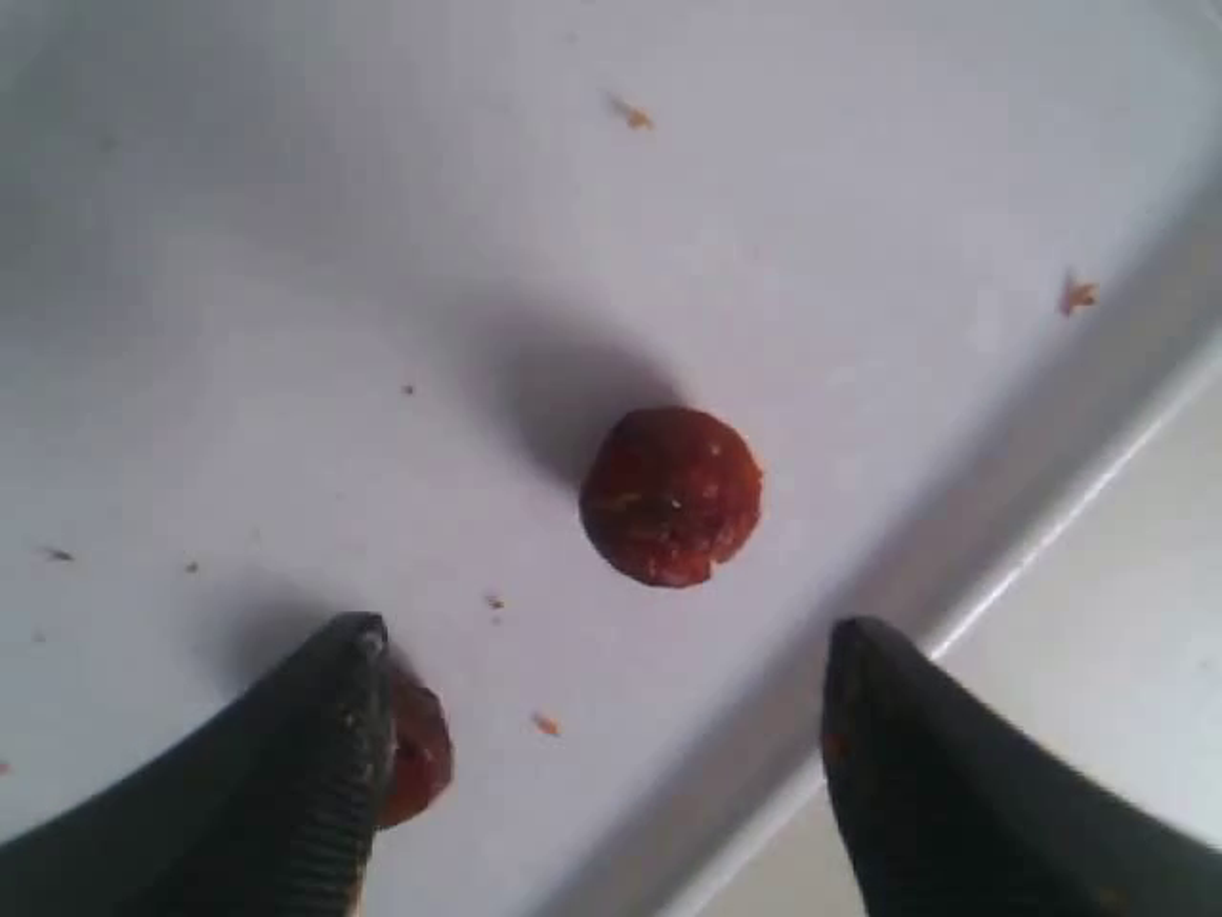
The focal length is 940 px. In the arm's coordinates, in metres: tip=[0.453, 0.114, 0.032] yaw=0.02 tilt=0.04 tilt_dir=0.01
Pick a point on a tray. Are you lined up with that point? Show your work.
Tray: pixel (346, 266)
Spot straight below the gripper: (595, 570)
Offset right in the picture: about -0.039 m
Offset up in the picture: about 0.043 m
Picture right, in the arm's axes = (cos(yaw), sin(yaw)) = (cos(0.02), sin(0.02)) = (1.000, 0.020)
Picture up, in the arm's axes = (-sin(yaw), cos(yaw)) = (-0.020, 1.000)
Move = offset right * picture right + offset up * picture up = -0.039 * (1.000, 0.020) + 0.043 * (-0.020, 1.000) = (-0.040, 0.042) m
Target = tip + move = (0.453, 0.114) + (-0.040, 0.042) = (0.413, 0.156) m
Length of the move = sqrt((-0.040)^2 + 0.042^2) = 0.058 m
Lined up (within 0.02 m)? 0.058 >= 0.02, so no
